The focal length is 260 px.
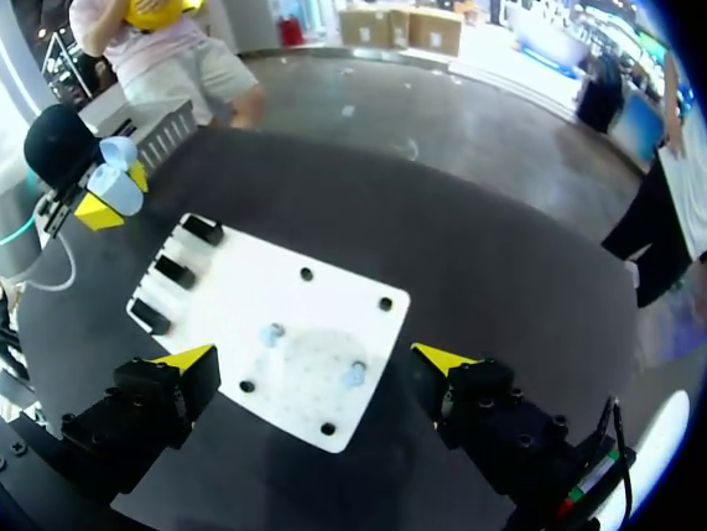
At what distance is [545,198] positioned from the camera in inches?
46.54

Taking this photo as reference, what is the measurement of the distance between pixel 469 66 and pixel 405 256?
9.058 feet

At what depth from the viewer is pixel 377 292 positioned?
0.792ft

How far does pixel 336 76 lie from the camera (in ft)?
6.23

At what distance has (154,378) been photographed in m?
0.06

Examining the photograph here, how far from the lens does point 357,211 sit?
29.1 cm

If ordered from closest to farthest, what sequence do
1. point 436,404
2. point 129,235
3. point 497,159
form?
1. point 436,404
2. point 129,235
3. point 497,159

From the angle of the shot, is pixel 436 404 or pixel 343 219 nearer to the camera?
pixel 436 404

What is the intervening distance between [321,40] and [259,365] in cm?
350.0

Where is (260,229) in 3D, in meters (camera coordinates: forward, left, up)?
(0.285, 0.106, 0.041)

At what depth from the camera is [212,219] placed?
296mm

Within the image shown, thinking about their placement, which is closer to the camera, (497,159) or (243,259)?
(243,259)

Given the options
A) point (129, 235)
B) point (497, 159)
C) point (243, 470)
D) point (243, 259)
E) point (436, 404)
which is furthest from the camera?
point (497, 159)

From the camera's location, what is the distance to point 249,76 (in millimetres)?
758

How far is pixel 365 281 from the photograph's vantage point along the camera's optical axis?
247 millimetres

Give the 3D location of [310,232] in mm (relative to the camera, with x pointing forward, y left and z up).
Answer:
(281, 47, 36)

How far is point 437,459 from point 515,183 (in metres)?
1.50

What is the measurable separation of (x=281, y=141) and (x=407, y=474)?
0.44m

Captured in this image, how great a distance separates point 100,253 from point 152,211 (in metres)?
0.13

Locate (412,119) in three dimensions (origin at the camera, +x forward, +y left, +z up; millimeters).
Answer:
(1520, -417, 960)

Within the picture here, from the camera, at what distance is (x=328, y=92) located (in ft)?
5.71

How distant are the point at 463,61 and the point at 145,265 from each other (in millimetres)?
3122

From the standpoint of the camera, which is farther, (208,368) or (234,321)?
(234,321)
